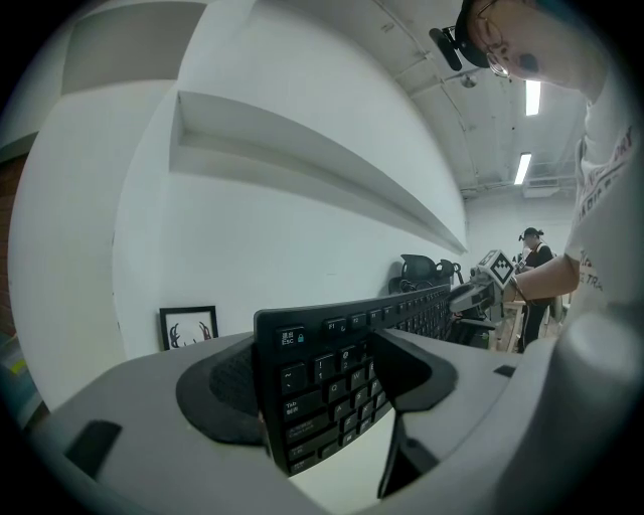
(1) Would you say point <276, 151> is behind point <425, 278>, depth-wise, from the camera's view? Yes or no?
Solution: No.
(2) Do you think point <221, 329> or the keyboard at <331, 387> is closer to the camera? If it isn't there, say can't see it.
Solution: The keyboard at <331, 387> is closer to the camera.
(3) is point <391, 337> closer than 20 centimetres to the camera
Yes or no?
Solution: Yes.
